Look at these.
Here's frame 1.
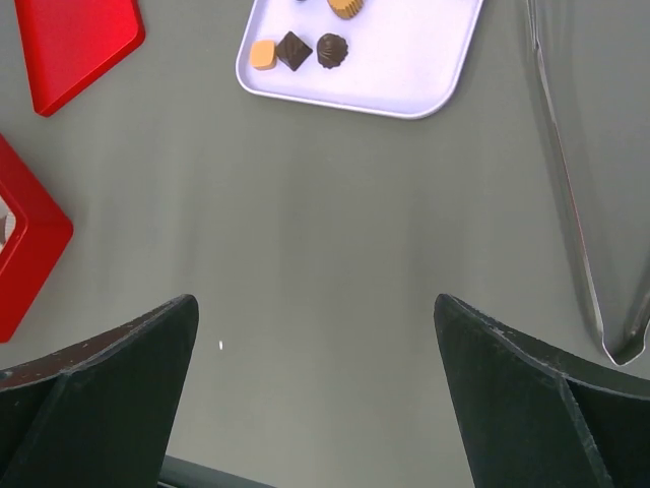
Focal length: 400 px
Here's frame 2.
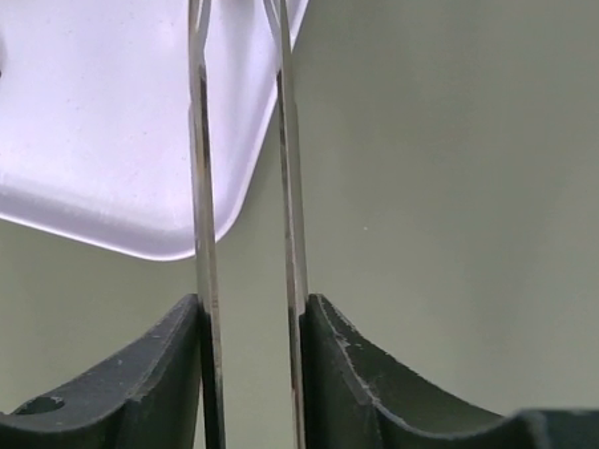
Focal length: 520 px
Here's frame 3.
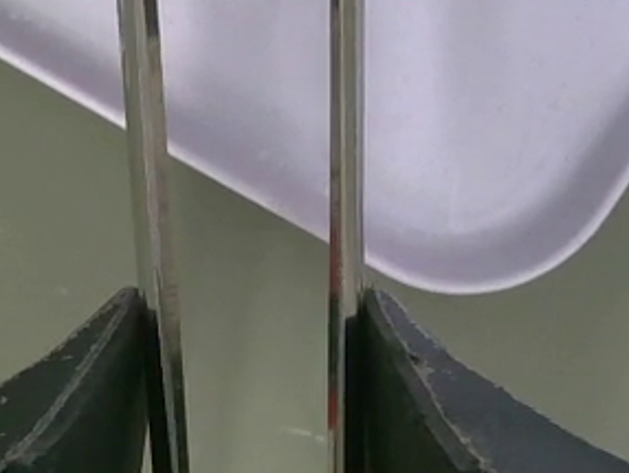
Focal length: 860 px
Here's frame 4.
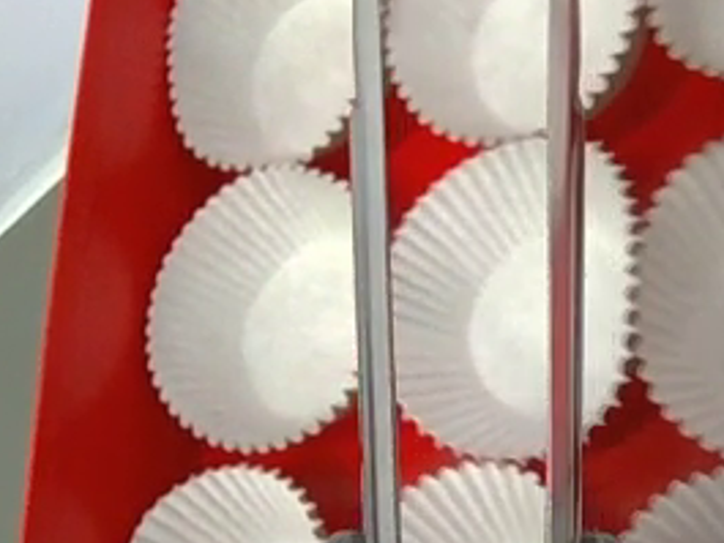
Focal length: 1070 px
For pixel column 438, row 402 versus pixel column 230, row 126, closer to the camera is pixel column 438, row 402.
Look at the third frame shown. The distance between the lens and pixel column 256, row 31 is 19cm.
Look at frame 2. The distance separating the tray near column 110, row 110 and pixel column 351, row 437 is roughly 18cm.
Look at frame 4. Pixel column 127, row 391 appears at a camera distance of 28cm.
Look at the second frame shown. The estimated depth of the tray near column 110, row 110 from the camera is 21cm.
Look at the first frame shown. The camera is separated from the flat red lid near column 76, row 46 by 52cm.
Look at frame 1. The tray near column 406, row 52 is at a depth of 34cm.
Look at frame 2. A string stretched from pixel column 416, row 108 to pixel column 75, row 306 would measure 18cm.
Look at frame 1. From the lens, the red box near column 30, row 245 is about 46cm away.
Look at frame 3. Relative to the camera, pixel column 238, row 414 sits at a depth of 21cm.
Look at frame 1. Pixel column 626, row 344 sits 26cm from the camera.
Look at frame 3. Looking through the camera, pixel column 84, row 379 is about 10cm away.
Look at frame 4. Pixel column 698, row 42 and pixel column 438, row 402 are 11cm apart.
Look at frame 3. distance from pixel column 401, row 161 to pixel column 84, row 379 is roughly 11cm
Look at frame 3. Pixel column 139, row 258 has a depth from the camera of 20cm.
